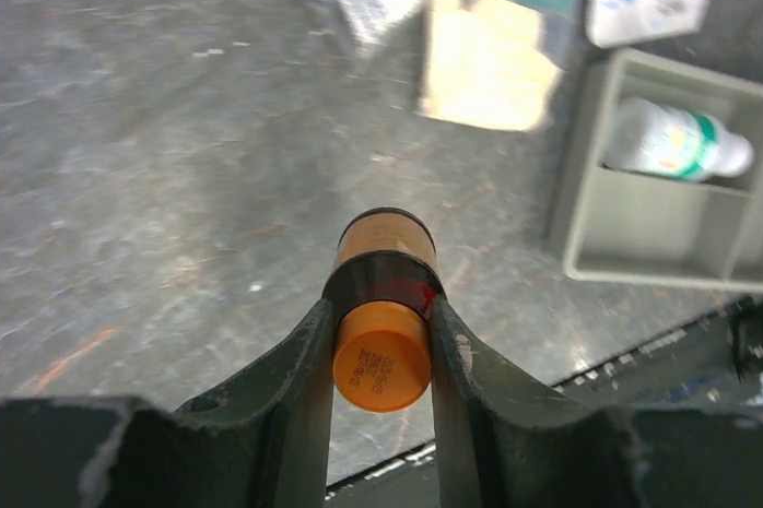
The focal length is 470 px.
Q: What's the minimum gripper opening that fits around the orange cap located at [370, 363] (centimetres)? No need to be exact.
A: 2 centimetres or so.
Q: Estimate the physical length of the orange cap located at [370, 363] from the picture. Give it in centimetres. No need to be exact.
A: Roughly 3 centimetres at its longest.
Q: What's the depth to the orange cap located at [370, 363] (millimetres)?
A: Close to 91 millimetres.
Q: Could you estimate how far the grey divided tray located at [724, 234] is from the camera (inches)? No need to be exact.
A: Estimated at 14 inches.
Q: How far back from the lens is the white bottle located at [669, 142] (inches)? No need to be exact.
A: Roughly 11 inches.
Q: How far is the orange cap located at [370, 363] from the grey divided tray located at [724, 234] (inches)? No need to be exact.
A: Close to 15 inches.
